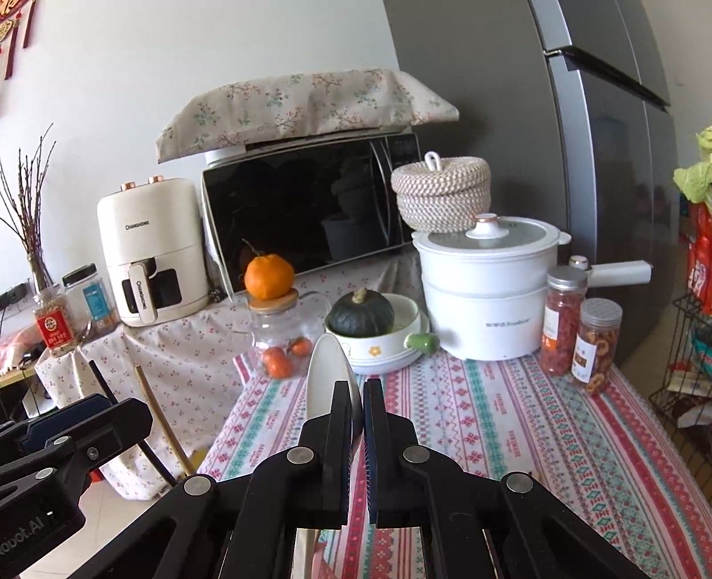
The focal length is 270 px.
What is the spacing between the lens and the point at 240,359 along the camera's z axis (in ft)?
2.191

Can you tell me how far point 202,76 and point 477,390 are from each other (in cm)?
101.9

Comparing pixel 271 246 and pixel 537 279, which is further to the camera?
pixel 271 246

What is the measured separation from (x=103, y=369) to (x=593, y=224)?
106.4 cm

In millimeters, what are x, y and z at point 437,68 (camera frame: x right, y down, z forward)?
(222, -645, 733)

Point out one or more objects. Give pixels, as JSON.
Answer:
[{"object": "white rice spoon", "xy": [326, 379]}]

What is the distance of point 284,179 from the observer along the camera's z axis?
0.585m

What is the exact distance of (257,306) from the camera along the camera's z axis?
0.514 meters

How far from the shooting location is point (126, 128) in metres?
0.659

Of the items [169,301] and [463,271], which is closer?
[463,271]

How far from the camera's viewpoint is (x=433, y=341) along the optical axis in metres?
0.451

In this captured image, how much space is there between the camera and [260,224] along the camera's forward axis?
59.2 cm

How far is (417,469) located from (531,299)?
41.0 cm

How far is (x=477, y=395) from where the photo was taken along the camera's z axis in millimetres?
420

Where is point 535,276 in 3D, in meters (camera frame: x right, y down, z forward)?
(0.241, -0.032, 0.400)

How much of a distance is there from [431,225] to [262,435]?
409 mm

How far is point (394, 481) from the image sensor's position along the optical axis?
0.071 meters
